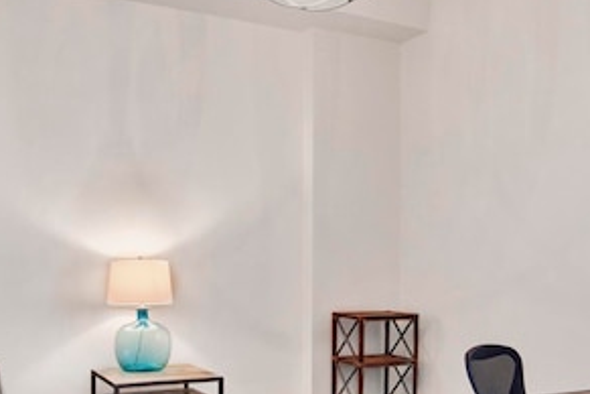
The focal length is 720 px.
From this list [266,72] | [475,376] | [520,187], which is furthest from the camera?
[266,72]

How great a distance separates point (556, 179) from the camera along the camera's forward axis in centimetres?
403

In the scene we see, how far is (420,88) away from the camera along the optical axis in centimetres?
520

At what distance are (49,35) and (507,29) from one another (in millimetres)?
2745

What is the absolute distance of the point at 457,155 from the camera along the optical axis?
4.80 meters

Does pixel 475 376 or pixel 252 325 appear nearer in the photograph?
pixel 475 376

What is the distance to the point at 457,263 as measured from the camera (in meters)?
4.73

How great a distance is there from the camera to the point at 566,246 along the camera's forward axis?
12.9ft

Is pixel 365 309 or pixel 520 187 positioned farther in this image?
pixel 365 309

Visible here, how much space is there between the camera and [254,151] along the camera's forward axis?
4.94 m

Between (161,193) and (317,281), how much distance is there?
122 cm

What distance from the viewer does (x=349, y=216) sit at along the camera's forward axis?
5108 mm

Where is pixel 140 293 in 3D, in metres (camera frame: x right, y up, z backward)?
(-0.89, -0.56, -4.09)

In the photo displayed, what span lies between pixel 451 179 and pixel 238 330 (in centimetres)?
175

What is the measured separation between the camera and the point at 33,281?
13.8ft

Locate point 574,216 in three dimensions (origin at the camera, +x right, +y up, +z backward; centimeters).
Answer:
(152, -11, -390)

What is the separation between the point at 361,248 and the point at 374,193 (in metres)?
0.41

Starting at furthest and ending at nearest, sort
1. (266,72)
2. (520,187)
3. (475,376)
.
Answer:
(266,72)
(520,187)
(475,376)

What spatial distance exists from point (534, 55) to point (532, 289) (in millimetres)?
1348

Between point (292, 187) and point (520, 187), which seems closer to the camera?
point (520, 187)

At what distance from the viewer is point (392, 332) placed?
5.10 m

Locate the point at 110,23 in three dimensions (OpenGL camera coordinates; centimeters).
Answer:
(-114, 105, -458)

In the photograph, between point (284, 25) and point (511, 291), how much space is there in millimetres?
2355
